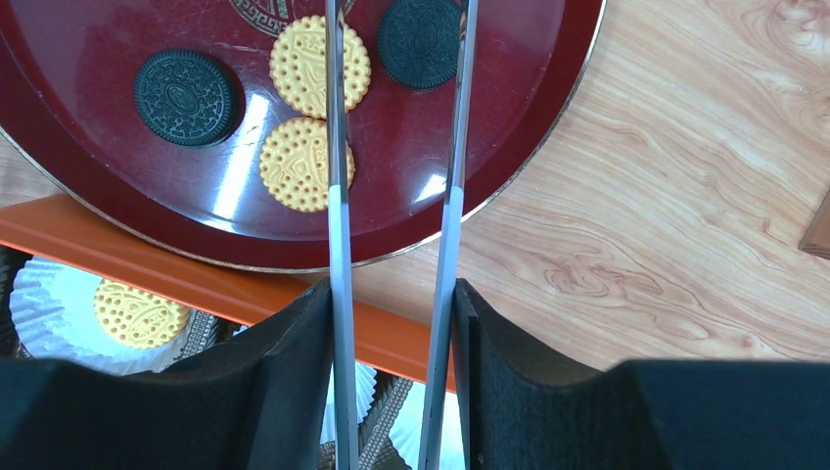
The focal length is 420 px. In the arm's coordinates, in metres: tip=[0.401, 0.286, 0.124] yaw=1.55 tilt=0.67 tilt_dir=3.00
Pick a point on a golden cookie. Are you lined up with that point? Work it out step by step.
Golden cookie: pixel (295, 147)
Where the gripper would land if it went straight down: (386, 238)
Gap right in the picture ≈ -0.046 m
Gap up in the picture ≈ 0.048 m
Picture right, in the arm's axes = (cos(yaw), sin(yaw)) = (cos(1.55), sin(1.55)) = (0.021, 1.000)
Picture up, in the arm's axes = (-sin(yaw), cos(yaw)) = (-1.000, 0.021)
Move = gap right × picture right + gap up × picture up = -0.046 × (0.021, 1.000) + 0.048 × (-1.000, 0.021) = (-0.049, -0.045) m
New position = tip + move = (0.401, 0.286) + (-0.049, -0.045) = (0.352, 0.241) m
Length of the move = √((-0.049)² + (-0.045)²) = 0.067 m
Lined up (within 0.02 m)? 0.067 ≥ 0.02, so no
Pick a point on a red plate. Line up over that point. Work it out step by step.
Red plate: pixel (185, 196)
Where the gripper would land if it went straight down: (386, 238)
Gap right in the picture ≈ -0.107 m
Gap up in the picture ≈ 0.023 m
Picture right, in the arm's axes = (cos(yaw), sin(yaw)) = (cos(1.55), sin(1.55)) = (0.021, 1.000)
Picture up, in the arm's axes = (-sin(yaw), cos(yaw)) = (-1.000, 0.021)
Move = gap right × picture right + gap up × picture up = -0.107 × (0.021, 1.000) + 0.023 × (-1.000, 0.021) = (-0.025, -0.107) m
New position = tip + move = (0.401, 0.286) + (-0.025, -0.107) = (0.376, 0.179) m
Length of the move = √((-0.025)² + (-0.107)²) = 0.110 m
Lined up already (within 0.02 m)? 0.110 ≥ 0.02, so no
